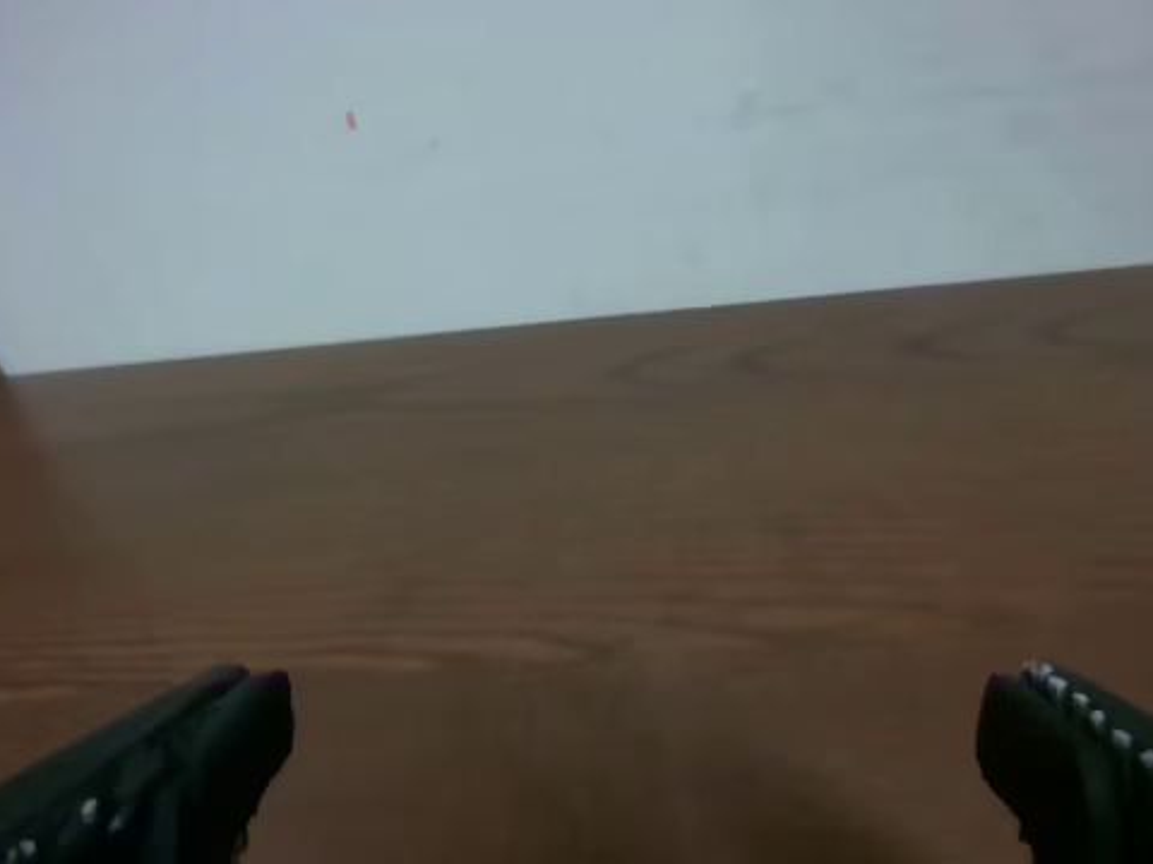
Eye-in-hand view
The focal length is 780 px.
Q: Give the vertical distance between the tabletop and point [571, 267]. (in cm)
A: It's 4.2 centimetres up.
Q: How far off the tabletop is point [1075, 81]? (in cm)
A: It's 13.9 centimetres up.
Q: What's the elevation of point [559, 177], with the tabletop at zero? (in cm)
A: It's 11.0 centimetres up.
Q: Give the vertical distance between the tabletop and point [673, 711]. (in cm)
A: Its height is 0.0 centimetres.
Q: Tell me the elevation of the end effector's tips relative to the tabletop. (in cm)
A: The drop is 16.7 centimetres.
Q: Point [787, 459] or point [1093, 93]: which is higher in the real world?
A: Point [1093, 93] is higher.
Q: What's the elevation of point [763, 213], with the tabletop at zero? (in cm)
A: It's 6.9 centimetres up.
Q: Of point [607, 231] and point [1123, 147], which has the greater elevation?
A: It's point [1123, 147].
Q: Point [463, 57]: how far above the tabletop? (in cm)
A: It's 19.6 centimetres up.
